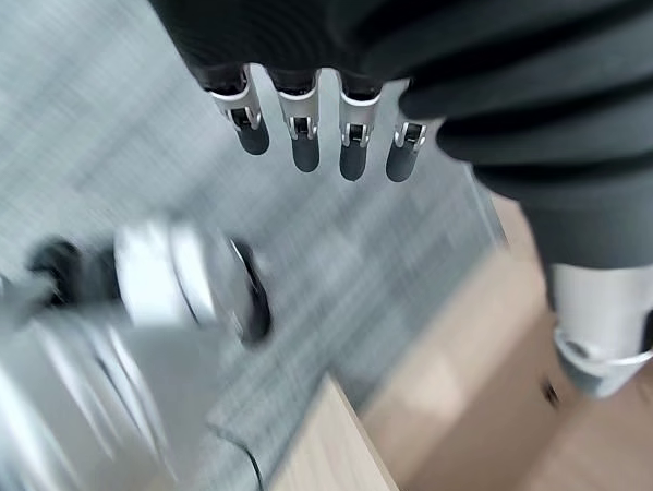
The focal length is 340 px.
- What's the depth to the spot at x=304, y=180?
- 588mm
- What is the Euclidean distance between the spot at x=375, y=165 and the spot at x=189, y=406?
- 497mm
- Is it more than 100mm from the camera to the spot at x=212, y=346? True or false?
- True
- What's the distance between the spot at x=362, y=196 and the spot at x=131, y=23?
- 434mm
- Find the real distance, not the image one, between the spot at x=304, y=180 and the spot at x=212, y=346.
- 376mm
